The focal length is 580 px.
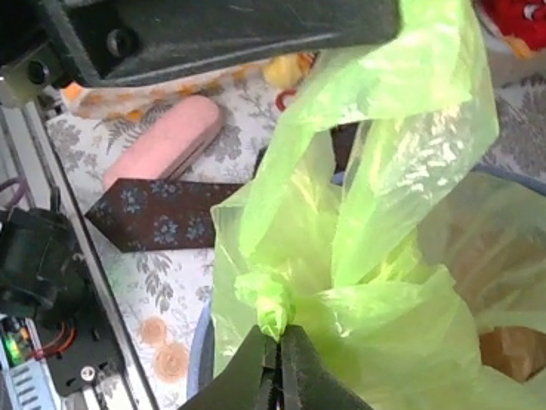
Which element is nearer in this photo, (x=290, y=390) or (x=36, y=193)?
(x=290, y=390)

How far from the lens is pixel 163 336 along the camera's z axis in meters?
0.598

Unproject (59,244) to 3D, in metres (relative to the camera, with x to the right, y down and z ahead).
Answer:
(-0.190, 0.036, 0.513)

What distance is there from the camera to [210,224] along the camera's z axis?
0.636 m

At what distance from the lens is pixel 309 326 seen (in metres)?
0.148

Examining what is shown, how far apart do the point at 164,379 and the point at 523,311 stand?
422 millimetres

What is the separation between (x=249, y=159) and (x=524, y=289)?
0.458m

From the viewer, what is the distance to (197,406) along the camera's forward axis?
0.288ft

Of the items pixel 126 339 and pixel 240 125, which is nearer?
pixel 126 339

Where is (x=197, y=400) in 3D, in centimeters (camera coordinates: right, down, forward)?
(-1.2, 3.2, 9.1)

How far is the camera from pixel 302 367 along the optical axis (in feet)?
0.347

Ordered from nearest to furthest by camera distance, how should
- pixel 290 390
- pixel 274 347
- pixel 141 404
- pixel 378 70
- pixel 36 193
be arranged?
pixel 290 390, pixel 274 347, pixel 378 70, pixel 141 404, pixel 36 193

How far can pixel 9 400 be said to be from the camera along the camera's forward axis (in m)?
0.579

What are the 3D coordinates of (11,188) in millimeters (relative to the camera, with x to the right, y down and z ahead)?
(-315, -19, 697)

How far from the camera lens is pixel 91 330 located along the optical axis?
587 mm

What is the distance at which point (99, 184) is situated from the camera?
2.242 feet

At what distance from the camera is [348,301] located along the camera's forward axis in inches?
5.87

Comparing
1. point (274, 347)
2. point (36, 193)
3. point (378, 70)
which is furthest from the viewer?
point (36, 193)

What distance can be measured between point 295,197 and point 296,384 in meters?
0.079

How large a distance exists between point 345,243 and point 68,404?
1.633ft

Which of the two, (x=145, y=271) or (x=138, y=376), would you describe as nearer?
(x=138, y=376)

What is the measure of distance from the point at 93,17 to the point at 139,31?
0.042 feet

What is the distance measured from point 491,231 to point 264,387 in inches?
8.01
